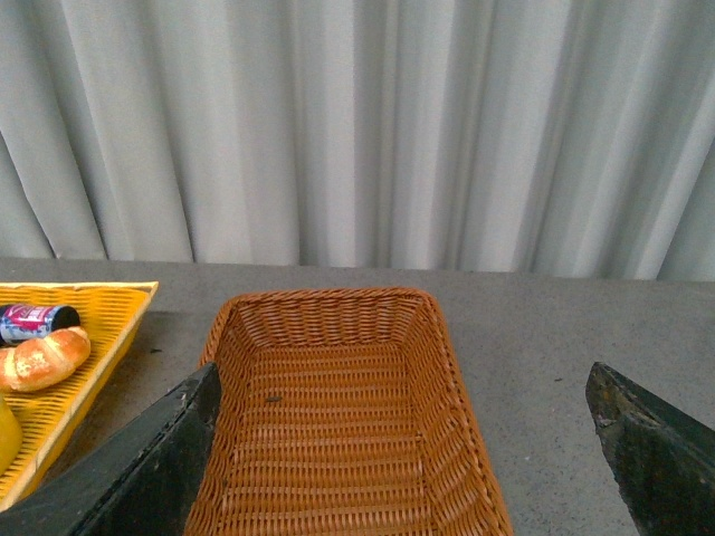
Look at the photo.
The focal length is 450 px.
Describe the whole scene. An empty brown woven basket sits on a grey surface in front of a pale grey curtain. To its left is part of a yellow container holding a few items, including a bread-like object and a dark-ended cylinder. Dark gripper fingers reach in from both lower sides of the view.
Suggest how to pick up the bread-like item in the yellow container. Grasp it gently around its middle.
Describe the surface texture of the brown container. It has a woven, wicker-like texture made of thin horizontal strands.
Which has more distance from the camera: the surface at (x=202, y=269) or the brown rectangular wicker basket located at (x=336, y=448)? surface at (x=202, y=269)
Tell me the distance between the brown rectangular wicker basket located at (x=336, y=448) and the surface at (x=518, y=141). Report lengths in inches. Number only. 18.5
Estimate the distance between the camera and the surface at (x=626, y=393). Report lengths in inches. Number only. 3.4
